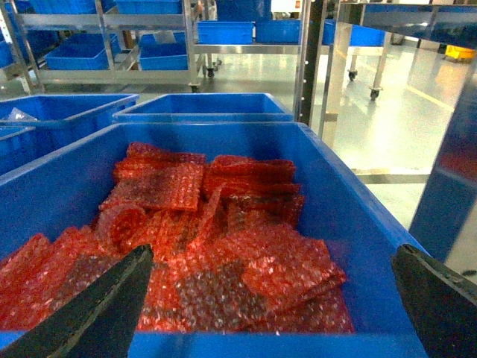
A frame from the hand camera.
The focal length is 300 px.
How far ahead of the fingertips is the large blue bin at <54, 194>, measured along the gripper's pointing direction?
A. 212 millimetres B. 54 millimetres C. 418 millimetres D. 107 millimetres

A.

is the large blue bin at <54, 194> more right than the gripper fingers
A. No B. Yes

A.

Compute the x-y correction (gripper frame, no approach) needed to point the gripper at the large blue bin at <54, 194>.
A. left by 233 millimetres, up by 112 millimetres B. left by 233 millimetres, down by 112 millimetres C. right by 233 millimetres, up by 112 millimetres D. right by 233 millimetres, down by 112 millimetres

B.

